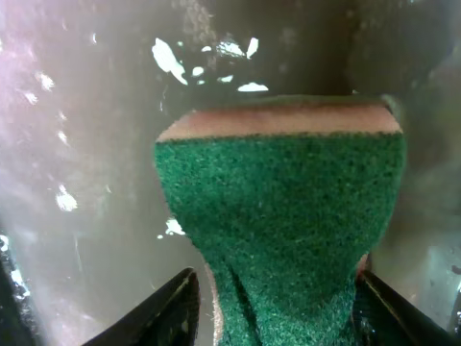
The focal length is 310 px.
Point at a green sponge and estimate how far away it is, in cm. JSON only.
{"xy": [278, 193], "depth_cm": 7.0}
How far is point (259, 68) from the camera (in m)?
0.083
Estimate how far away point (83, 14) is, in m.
0.081
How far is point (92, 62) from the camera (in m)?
0.086
